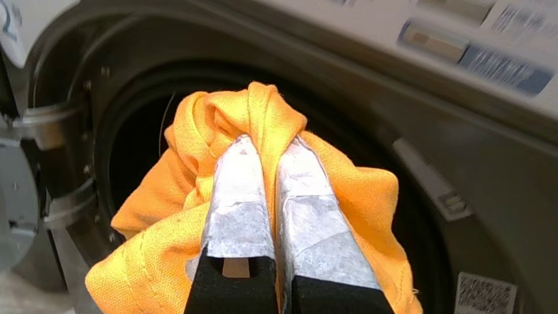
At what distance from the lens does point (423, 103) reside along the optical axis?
0.742 feet

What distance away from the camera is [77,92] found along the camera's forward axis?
44.6 cm

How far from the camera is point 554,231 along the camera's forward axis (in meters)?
0.240

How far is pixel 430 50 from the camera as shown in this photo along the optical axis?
0.208 m

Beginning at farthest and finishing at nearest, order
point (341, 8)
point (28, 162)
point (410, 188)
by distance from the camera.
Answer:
1. point (28, 162)
2. point (410, 188)
3. point (341, 8)

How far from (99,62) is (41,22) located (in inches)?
3.23

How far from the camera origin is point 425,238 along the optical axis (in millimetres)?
332

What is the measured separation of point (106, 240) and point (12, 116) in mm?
254

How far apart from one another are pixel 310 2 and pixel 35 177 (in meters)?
0.396

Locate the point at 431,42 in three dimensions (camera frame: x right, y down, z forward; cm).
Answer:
(7.1, -5.4, 20.5)

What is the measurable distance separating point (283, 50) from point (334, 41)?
31mm

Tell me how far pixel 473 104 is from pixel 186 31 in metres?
0.237

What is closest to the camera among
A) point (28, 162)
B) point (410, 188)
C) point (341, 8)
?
point (341, 8)

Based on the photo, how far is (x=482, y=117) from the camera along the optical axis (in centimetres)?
21.7

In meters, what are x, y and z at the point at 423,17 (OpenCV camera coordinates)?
(0.065, -0.064, 0.200)

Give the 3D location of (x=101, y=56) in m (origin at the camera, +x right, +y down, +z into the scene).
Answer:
(-0.185, -0.105, 0.417)

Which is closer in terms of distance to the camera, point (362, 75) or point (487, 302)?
point (362, 75)

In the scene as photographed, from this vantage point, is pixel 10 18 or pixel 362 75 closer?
pixel 362 75

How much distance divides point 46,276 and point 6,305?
121 mm

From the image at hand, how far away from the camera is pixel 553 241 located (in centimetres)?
24.3

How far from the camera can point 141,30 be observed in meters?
0.373

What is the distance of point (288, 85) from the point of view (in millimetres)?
316

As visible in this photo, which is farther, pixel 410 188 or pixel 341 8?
pixel 410 188
